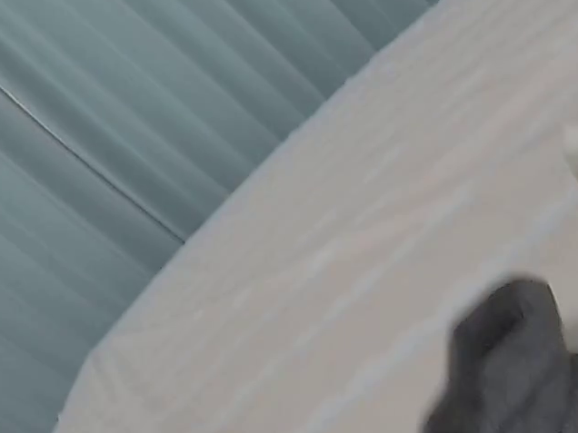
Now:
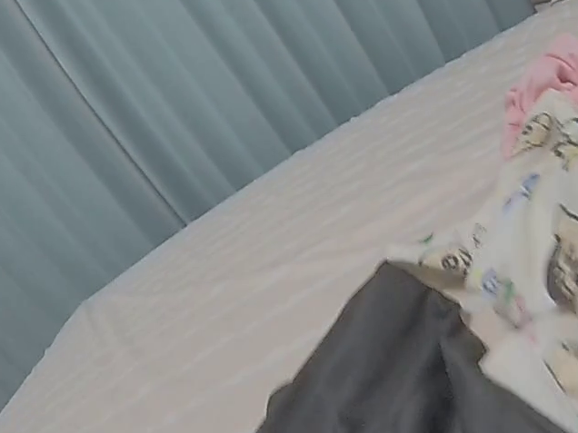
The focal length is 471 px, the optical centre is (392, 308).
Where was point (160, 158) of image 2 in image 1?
[142, 179]
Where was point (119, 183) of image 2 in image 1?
[104, 216]
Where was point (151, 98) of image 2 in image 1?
[119, 116]
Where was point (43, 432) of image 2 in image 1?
out of view
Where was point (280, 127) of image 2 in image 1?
[267, 118]
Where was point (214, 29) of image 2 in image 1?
[171, 25]
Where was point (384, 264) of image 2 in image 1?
out of view
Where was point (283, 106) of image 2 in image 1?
[264, 93]
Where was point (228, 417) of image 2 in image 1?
out of view
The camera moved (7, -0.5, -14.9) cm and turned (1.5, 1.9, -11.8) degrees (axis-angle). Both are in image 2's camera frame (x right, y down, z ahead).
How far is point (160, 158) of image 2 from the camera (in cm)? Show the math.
In image 1: (142, 179)
Lens distortion: too large to triangulate
Depth ≈ 136.7 cm
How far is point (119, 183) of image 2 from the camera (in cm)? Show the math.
In image 1: (104, 216)
Lens distortion: too large to triangulate
Depth ≈ 137.5 cm
